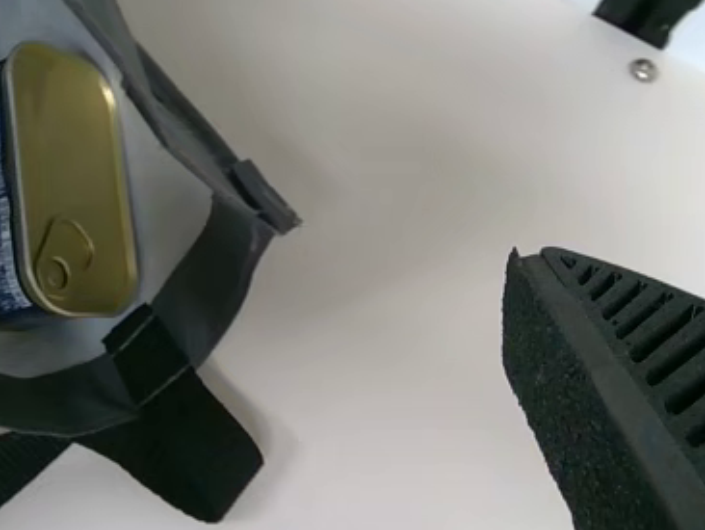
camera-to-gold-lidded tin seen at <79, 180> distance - 27.6 cm
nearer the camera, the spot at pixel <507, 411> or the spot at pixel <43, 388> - The spot at pixel <43, 388>
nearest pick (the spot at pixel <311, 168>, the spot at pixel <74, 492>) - The spot at pixel <74, 492>
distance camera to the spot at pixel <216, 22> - 36.2 cm
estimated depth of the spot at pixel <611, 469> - 8.1 cm
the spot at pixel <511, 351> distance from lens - 11.8 cm
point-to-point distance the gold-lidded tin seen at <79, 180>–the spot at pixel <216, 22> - 12.8 cm
